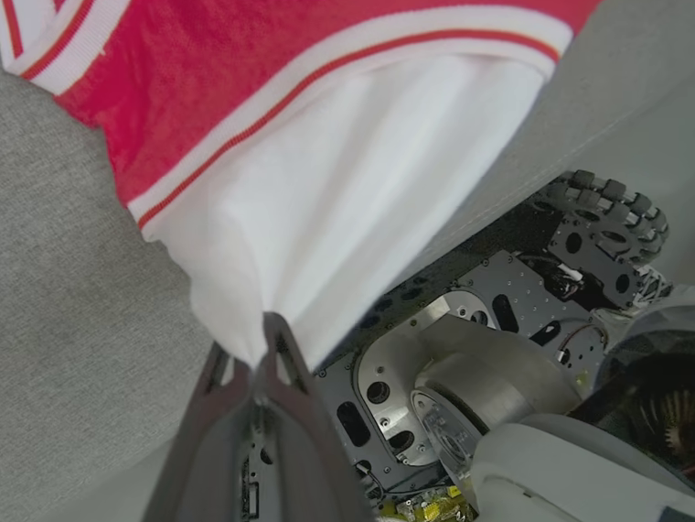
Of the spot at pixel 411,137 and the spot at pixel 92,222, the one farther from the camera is the spot at pixel 92,222.
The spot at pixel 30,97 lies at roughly 15.4 centimeters from the camera.
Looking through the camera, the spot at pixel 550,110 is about 29.2 centimeters away.
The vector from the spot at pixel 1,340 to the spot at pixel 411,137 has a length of 17.7 centimeters.
